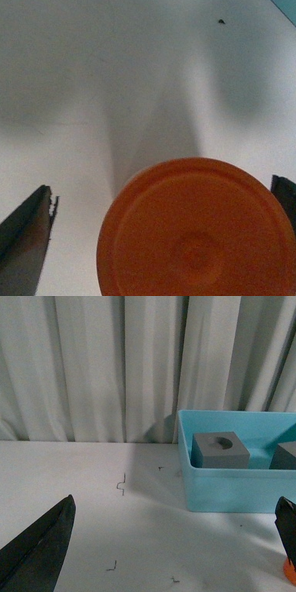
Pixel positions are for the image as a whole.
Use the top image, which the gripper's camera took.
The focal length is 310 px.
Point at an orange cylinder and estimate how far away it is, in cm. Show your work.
Location: (197, 240)
Opposite edges: (101, 229), (292, 229)
Span in the image = 292 - 101 = 191 px
Real span ≈ 4.3 cm
Distance = focal length · real span / span in the image = 310 · 4.3 / 191 = 7.0 cm
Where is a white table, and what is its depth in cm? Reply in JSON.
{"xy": [31, 46], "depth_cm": 15.7}
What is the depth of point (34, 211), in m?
0.09
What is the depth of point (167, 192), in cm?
7.0
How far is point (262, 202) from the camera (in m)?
0.07
